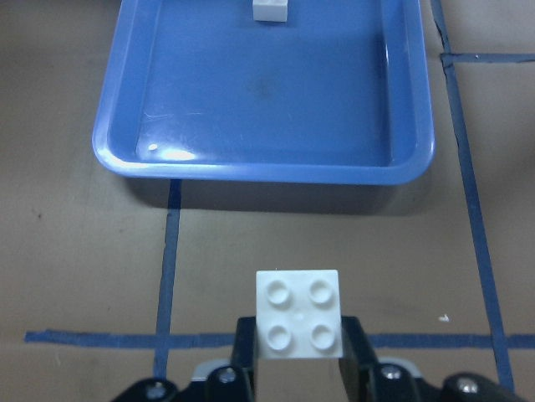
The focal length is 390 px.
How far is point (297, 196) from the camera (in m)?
0.313
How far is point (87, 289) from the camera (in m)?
0.291
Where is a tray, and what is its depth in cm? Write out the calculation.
Pixel: (216, 94)
Endpoints: (102, 92), (428, 92)
Span in pixels = 428 − 102 = 326 px
Physical span ≈ 26.0 cm
Distance from the camera = focal length × physical span ÷ span in pixels = 390 × 26.0 ÷ 326 = 31.1 cm
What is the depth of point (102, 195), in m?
0.316
